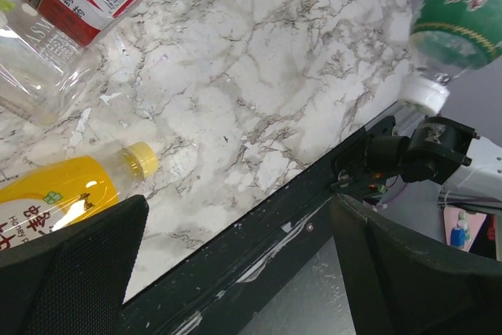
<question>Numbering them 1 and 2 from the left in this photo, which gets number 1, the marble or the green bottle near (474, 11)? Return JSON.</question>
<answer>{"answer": "the marble"}</answer>
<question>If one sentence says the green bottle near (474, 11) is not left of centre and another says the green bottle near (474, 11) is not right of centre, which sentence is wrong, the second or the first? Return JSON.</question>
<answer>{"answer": "the second"}</answer>
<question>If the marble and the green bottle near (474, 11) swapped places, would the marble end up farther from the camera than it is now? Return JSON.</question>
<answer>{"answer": "no"}</answer>
